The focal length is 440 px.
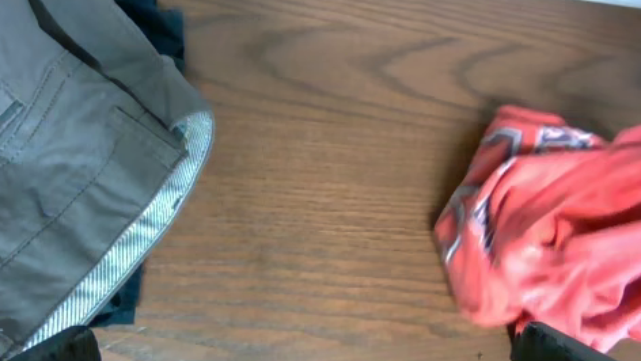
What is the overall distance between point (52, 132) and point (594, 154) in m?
0.378

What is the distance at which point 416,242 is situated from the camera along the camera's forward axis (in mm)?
397

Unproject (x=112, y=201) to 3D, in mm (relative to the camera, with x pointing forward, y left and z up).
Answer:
(263, 126, -13)

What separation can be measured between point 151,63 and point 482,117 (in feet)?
1.047

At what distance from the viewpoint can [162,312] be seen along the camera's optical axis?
329 millimetres

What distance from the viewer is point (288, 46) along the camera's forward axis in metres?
0.401

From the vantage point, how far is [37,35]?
0.747ft

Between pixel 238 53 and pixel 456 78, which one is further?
pixel 456 78

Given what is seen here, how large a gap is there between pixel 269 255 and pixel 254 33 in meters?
0.197

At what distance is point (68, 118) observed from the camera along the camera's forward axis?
0.248 meters

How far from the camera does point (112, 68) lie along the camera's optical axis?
256 millimetres

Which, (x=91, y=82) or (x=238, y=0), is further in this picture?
(x=238, y=0)

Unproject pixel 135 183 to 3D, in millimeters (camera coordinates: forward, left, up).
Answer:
(267, 114, -2)

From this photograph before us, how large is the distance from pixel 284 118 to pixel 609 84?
372 millimetres

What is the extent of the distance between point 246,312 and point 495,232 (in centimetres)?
20.4

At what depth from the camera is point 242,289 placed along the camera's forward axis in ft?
1.142

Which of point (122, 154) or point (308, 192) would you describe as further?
point (308, 192)

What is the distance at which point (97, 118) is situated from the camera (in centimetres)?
24.9

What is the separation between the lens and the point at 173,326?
0.329 m

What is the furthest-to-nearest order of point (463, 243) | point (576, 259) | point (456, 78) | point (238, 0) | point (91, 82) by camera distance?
point (456, 78) > point (238, 0) > point (463, 243) > point (576, 259) > point (91, 82)

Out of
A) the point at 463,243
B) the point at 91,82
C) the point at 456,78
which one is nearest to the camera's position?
the point at 91,82

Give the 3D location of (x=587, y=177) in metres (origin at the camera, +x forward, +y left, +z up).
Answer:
(0.336, -0.201, 0.002)

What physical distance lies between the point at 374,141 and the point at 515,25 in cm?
21.7
